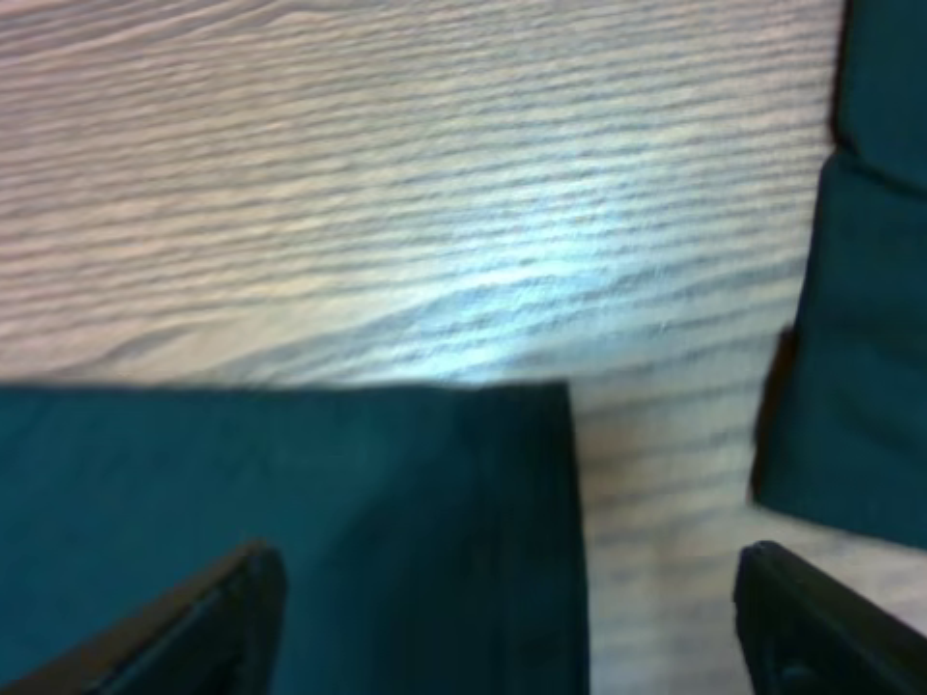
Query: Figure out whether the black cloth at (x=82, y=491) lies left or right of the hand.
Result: Easy: left.
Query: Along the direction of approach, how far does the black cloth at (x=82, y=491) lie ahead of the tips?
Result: 6.1 centimetres from the fingertips.
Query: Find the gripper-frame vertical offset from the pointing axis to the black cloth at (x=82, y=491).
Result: You'd move 3.3 centimetres down.
